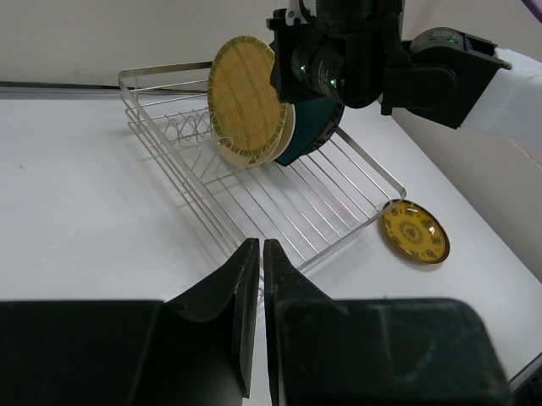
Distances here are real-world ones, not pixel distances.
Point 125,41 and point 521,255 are 935 millimeters apart.
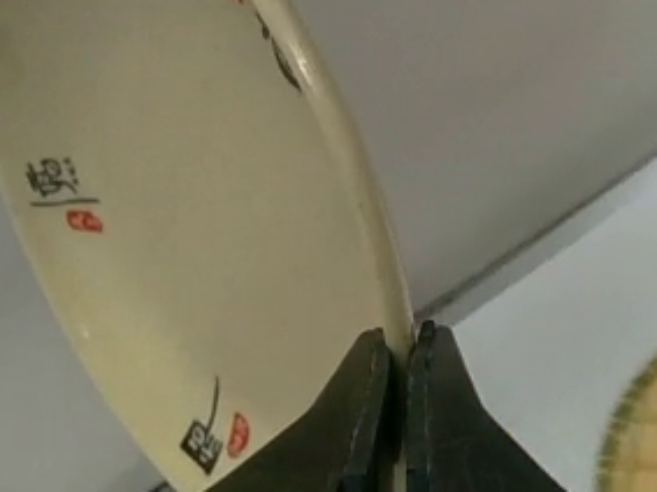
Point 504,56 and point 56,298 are 385 millimeters apart.
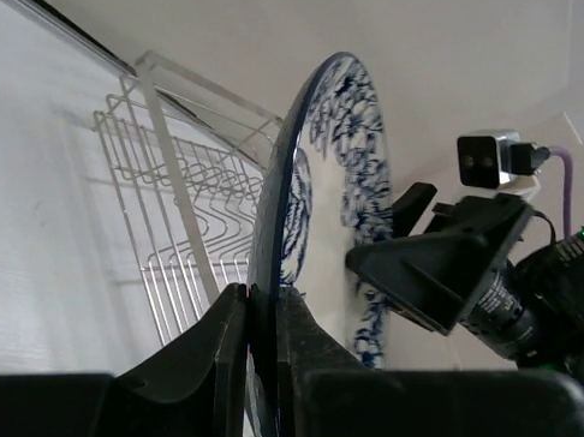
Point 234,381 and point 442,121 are 903 millimeters apart.
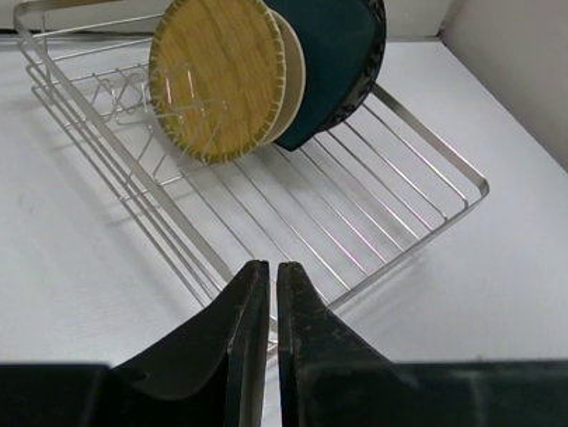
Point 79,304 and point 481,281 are 426 millimeters apart.
